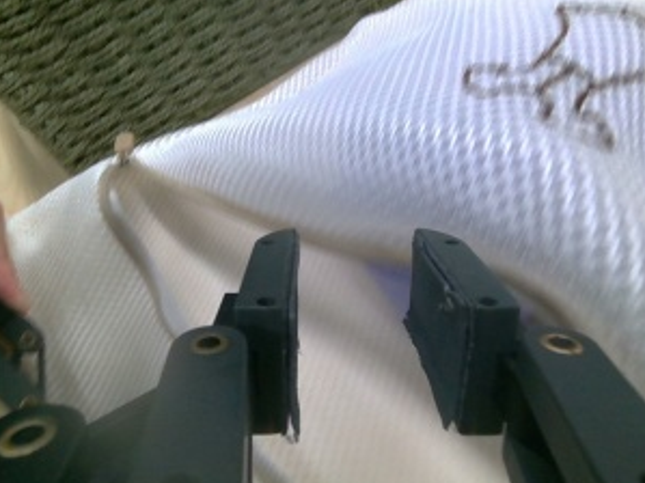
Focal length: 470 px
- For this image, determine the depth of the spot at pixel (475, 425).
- about 0.079 meters
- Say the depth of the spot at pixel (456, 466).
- about 0.150 meters
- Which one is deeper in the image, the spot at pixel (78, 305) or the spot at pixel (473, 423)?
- the spot at pixel (78, 305)
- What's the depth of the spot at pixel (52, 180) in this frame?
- about 0.317 meters
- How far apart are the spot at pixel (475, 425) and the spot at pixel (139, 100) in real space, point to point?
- about 0.275 meters
